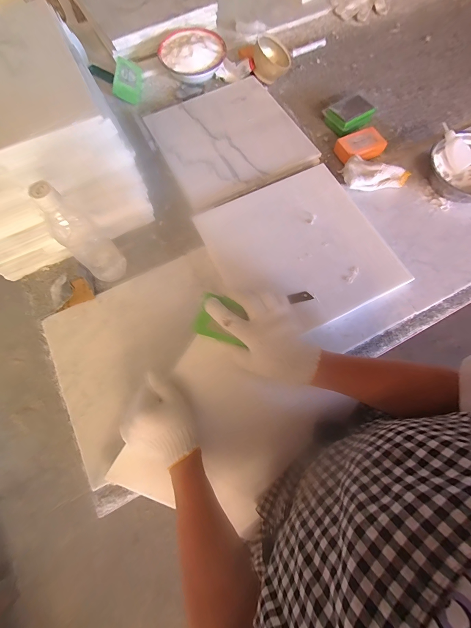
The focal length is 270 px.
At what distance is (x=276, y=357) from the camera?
35.5cm

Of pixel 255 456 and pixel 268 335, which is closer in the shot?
pixel 268 335

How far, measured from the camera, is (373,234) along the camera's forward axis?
505 mm

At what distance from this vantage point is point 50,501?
1.09 metres

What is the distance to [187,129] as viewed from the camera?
608mm

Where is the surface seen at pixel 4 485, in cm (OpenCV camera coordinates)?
(-92.2, 68.4, 106.8)

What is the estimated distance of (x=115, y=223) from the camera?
1.694 feet

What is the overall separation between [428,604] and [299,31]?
3.699ft

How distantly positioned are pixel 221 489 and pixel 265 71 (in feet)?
2.92

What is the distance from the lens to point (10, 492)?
1064mm

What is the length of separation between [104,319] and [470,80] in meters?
1.05

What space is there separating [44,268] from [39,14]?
0.39m

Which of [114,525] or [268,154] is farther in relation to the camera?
[114,525]

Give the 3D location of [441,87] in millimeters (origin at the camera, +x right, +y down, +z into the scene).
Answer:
(516, -569, 670)

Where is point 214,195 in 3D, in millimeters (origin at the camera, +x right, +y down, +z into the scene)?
(-43, -249, 562)

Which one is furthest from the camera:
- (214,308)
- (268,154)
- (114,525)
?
(114,525)

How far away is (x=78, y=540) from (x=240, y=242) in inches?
51.27

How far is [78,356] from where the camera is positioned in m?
0.46

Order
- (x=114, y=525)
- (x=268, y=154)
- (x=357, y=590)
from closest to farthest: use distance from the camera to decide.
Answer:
(x=357, y=590)
(x=268, y=154)
(x=114, y=525)

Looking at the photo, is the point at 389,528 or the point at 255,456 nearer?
the point at 389,528

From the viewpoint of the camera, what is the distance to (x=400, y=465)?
0.22m

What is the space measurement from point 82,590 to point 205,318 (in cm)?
129.3

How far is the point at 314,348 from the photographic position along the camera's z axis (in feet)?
1.22
